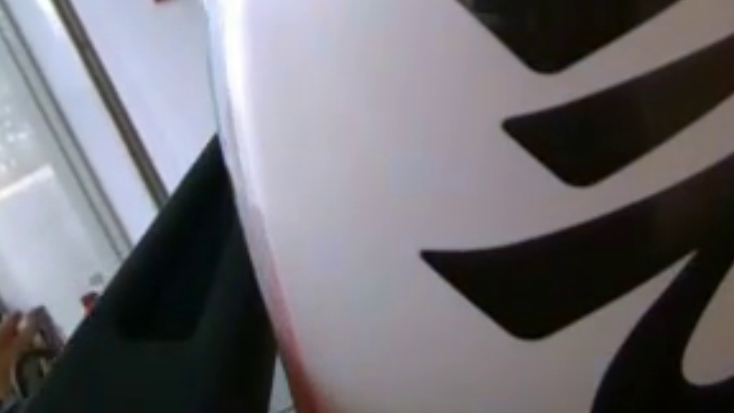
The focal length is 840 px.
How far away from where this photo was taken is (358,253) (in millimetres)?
71

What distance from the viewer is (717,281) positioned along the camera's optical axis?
6.9 cm

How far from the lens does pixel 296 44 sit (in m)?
0.065

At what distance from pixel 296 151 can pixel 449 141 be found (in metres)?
0.013

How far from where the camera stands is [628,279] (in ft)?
0.223

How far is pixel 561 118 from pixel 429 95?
0.40 inches

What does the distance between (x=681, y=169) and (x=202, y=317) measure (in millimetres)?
49

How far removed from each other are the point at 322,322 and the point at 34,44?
376.0 centimetres

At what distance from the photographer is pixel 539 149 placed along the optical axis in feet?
0.206

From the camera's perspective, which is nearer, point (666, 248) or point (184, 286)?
point (666, 248)

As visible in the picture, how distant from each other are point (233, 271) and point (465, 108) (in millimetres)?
38

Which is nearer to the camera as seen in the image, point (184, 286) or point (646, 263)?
point (646, 263)

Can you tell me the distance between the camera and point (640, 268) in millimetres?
68

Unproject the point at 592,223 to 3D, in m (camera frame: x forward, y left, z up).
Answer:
(0.066, -0.018, -0.001)

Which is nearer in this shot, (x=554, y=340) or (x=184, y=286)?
(x=554, y=340)

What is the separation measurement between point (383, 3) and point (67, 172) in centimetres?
378.7

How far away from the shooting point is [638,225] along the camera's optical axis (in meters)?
0.066

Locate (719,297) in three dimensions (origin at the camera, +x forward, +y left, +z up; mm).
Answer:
(70, -30, -8)

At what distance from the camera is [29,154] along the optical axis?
3542 millimetres

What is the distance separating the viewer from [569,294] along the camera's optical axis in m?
0.069

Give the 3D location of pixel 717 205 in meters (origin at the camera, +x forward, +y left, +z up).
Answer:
(0.066, -0.029, 0.000)
